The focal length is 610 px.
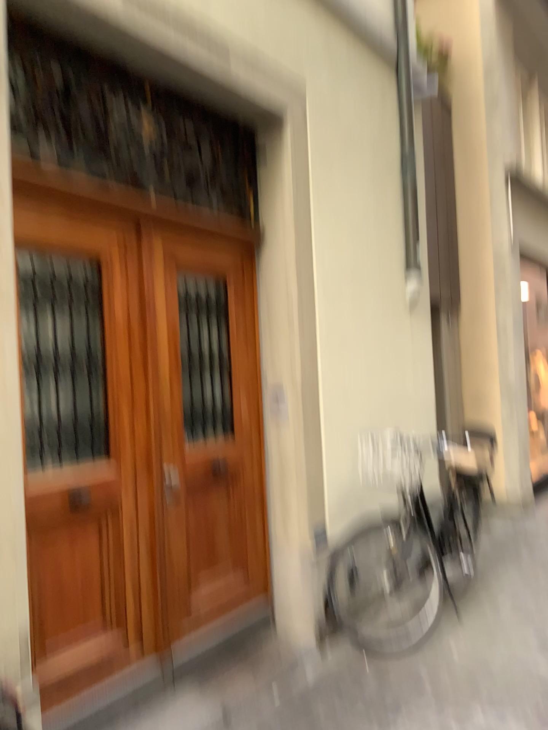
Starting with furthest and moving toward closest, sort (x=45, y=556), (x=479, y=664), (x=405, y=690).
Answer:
(x=479, y=664), (x=405, y=690), (x=45, y=556)

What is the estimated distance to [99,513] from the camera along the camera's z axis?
8.37 ft

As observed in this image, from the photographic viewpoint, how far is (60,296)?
2463 mm

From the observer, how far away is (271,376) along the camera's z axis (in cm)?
331

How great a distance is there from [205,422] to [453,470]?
6.11 ft

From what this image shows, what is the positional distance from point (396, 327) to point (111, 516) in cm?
250

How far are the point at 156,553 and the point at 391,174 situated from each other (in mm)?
3030

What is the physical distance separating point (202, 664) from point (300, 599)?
2.21ft

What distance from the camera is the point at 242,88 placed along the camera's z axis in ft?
9.83

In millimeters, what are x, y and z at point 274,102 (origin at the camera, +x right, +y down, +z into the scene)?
(-6, -1363, 3197)

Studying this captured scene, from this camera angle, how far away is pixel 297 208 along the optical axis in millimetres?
3312

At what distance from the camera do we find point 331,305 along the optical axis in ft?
11.6

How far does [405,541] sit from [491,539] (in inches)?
61.5

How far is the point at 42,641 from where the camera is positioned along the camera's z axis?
229cm

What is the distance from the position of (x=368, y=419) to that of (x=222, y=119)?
2.01 m

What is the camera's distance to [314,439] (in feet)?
11.1

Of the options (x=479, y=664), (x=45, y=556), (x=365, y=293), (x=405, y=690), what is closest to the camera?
(x=45, y=556)

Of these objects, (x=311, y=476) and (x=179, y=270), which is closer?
(x=179, y=270)

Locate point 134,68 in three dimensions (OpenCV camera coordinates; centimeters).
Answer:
(-66, -137, 285)

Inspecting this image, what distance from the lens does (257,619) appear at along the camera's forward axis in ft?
10.8

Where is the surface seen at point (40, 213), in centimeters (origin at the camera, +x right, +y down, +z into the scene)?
(-89, -56, 231)

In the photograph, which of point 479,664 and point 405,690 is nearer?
point 405,690
